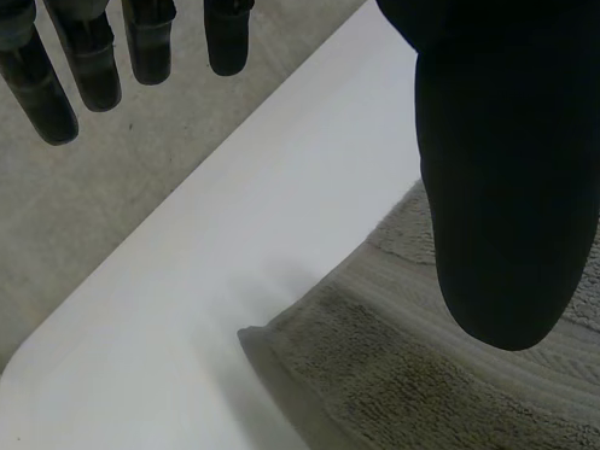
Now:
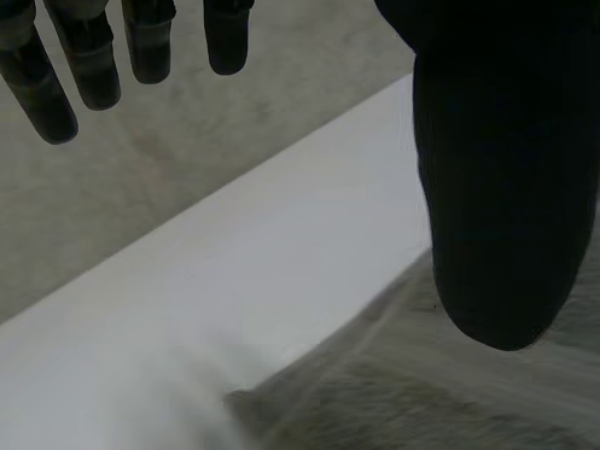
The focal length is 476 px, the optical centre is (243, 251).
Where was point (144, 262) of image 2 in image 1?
[280, 118]
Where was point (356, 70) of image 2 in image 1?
out of view
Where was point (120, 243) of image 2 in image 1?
[247, 109]
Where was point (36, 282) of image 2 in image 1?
[180, 162]
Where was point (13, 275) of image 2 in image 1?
[159, 158]
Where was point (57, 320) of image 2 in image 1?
[212, 188]
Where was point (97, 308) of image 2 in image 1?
[248, 168]
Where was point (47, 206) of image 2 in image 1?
[175, 84]
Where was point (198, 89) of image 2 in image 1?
out of view
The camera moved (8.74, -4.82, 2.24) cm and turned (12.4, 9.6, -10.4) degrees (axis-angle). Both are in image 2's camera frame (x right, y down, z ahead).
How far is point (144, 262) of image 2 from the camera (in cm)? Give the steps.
Same point in image 1: (280, 118)
Lens distortion: small
With the camera's turn undone = (280, 118) rotated by (-12.4, -9.6, 10.4) degrees = (214, 225)
Parallax in x = 214 - 144 = 70 px
Pixels from centre = 214 - 243 = -29 px
Depth = (focal length × move right - pixels from centre × move ahead) / parallax = (476 × 8.74 - (-29) × 2.24) / 70 = (4160.24 - (-64.96)) / 70 = 4225.2 / 70 = 60.4 cm
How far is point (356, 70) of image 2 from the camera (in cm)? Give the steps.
Same point in image 1: out of view, so can't triangulate
Estimated depth ≈ 80.3 cm
